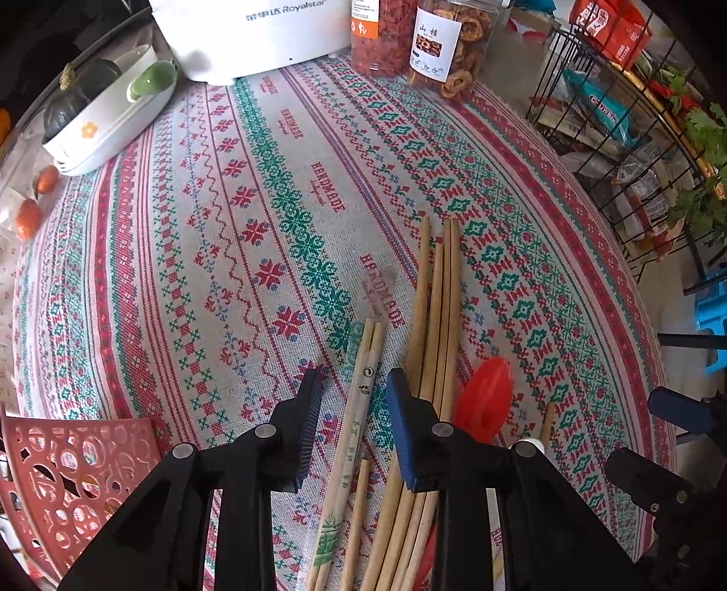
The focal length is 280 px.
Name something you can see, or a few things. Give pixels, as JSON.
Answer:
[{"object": "red perforated basket", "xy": [77, 464]}]

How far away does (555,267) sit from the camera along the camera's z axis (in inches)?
5.52

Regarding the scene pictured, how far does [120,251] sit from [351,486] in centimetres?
21.0

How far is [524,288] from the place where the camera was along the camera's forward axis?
0.14m

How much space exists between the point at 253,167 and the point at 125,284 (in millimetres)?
118

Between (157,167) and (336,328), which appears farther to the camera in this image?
(157,167)

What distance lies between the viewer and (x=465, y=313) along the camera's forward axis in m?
0.13

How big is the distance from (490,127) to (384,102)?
8.9 centimetres

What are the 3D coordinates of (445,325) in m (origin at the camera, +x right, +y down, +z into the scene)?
(0.043, 0.009, 0.128)

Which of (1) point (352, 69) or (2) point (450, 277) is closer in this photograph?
(2) point (450, 277)

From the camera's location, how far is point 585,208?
15.0cm

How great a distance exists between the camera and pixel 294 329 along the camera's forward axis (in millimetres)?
133

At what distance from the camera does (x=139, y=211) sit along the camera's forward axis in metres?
0.15

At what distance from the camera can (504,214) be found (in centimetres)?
14.9

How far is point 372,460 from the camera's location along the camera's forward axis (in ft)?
0.38

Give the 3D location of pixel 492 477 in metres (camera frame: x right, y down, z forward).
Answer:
(0.038, 0.048, 0.060)

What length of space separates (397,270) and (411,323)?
28 millimetres

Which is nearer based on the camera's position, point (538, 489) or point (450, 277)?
point (538, 489)
